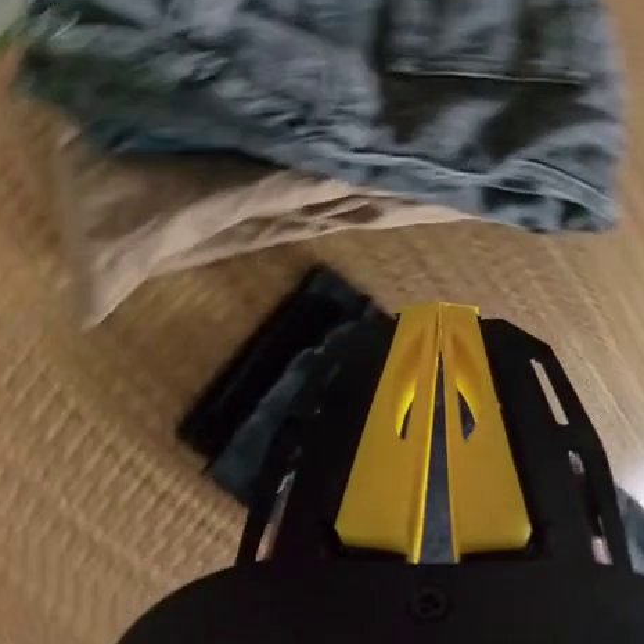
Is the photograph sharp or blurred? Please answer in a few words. Noticeably blurred in places.
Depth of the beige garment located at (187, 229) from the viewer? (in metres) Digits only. 0.20
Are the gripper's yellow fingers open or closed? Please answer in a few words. Closed, or nearly so.
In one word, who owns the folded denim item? Unknown
